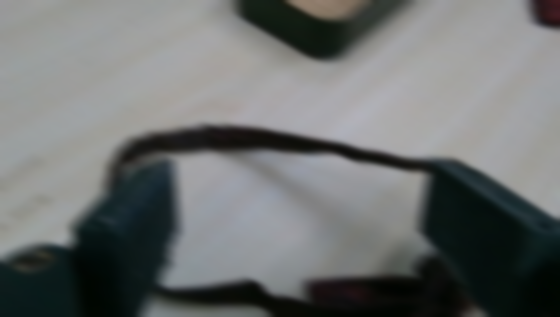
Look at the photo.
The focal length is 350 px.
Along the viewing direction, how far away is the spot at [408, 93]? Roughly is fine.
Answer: about 9 in
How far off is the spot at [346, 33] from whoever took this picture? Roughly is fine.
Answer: about 9 in
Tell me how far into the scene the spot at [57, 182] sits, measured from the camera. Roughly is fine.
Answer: about 7 in
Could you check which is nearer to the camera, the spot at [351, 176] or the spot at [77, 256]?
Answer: the spot at [77, 256]
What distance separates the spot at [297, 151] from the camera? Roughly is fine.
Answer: about 7 in
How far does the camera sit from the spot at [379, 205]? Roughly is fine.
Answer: about 7 in
